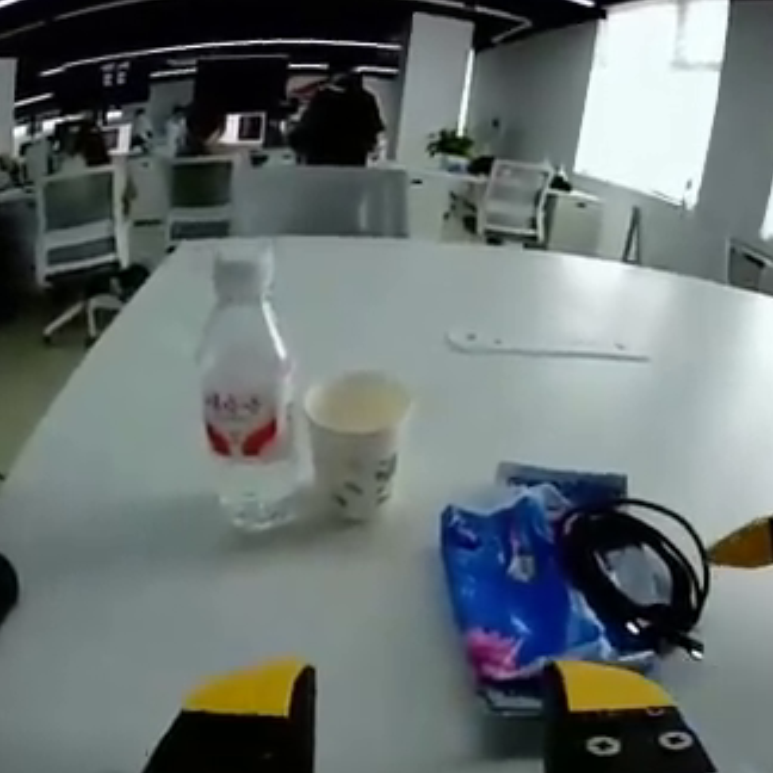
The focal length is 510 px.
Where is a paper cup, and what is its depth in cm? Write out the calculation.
Location: (354, 413)
Opposite edges: (333, 509), (364, 374)
Size in pixels = √((364 − 333)² + (509 − 374)²) = 139 px
True size ≈ 9.1 cm
Depth = focal length × true size ÷ size in pixels = 510 × 9.1 ÷ 139 = 33.4 cm
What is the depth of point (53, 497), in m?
0.301
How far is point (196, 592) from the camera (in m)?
0.264
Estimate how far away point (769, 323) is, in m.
1.012
